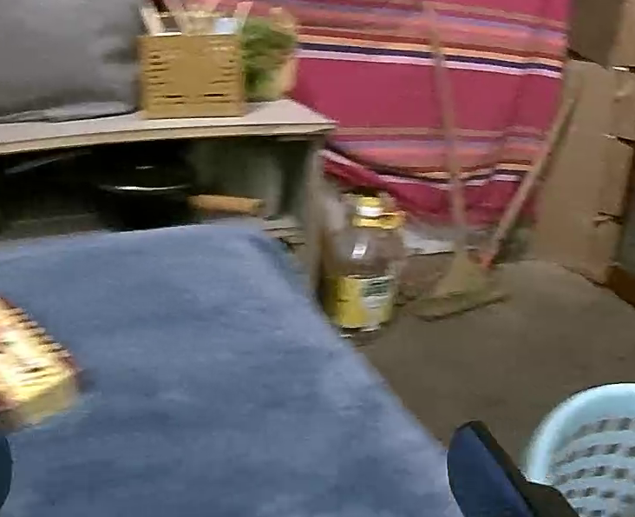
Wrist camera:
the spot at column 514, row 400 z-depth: 110 centimeters
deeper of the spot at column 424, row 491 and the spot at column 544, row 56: the spot at column 544, row 56
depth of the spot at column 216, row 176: 92 centimeters
